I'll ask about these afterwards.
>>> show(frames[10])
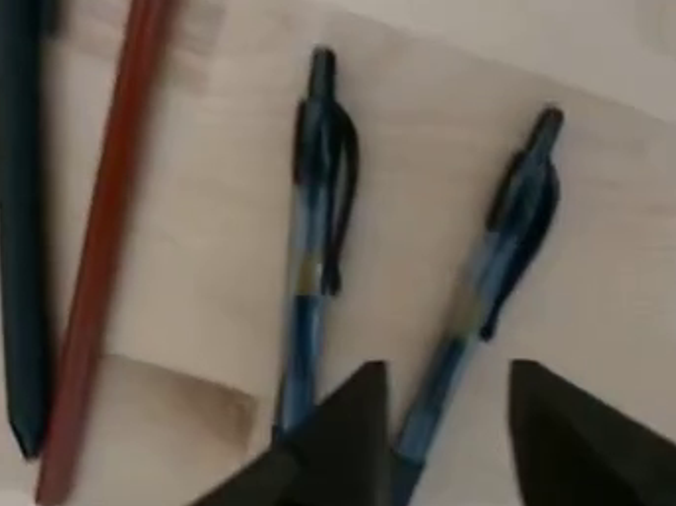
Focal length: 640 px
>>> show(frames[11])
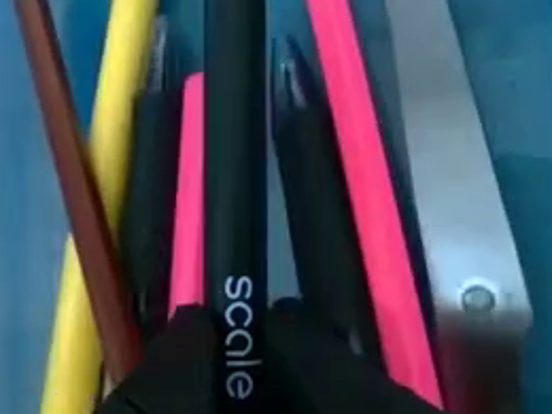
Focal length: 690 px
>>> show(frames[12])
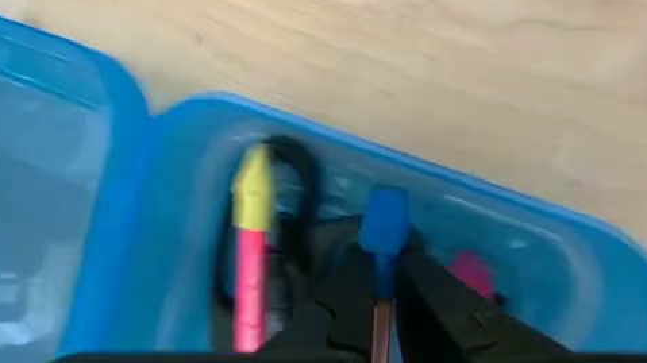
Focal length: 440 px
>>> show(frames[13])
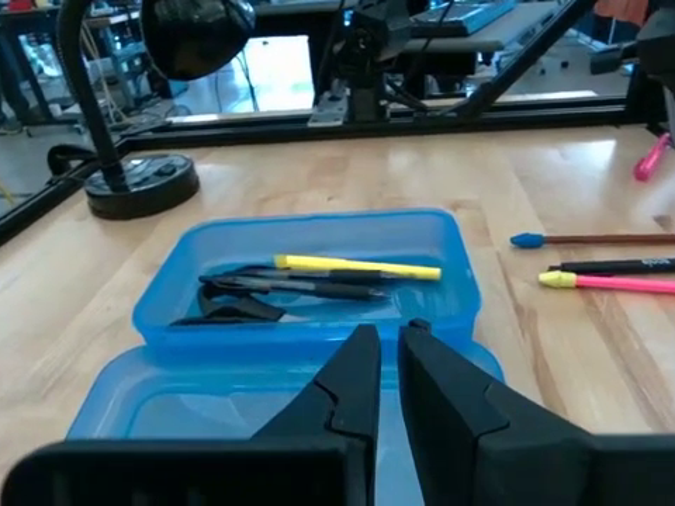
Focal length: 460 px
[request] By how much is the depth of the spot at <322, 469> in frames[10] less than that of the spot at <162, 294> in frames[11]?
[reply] 67 millimeters
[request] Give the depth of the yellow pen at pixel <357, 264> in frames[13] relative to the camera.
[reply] 351 millimeters
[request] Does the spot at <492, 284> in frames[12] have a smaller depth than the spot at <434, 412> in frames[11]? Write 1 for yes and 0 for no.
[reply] 0
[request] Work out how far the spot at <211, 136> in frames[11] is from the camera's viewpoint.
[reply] 104 millimeters
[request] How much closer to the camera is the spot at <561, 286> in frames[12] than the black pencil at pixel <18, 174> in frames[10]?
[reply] 24 millimeters
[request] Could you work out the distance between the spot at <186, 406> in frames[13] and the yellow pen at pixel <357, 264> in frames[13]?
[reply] 158 millimeters
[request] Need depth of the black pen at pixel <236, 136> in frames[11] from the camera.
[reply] 103 millimeters
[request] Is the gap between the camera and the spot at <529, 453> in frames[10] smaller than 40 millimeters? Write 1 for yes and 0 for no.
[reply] 0
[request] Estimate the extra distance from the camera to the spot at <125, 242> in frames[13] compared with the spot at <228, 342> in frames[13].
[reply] 189 millimeters
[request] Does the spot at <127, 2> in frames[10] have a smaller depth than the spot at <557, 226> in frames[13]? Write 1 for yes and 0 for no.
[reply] 1
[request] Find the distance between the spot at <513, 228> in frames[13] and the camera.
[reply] 400 millimeters
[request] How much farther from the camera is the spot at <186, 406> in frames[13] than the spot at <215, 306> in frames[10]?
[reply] 107 millimeters
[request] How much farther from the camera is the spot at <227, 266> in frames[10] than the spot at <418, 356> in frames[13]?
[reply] 63 millimeters
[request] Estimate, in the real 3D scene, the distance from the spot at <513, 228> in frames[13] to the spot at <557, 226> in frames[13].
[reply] 37 millimeters
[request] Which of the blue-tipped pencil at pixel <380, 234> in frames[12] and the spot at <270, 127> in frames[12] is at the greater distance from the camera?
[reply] the spot at <270, 127> in frames[12]
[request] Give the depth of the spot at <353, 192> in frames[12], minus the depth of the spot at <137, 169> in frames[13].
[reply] -411 millimeters
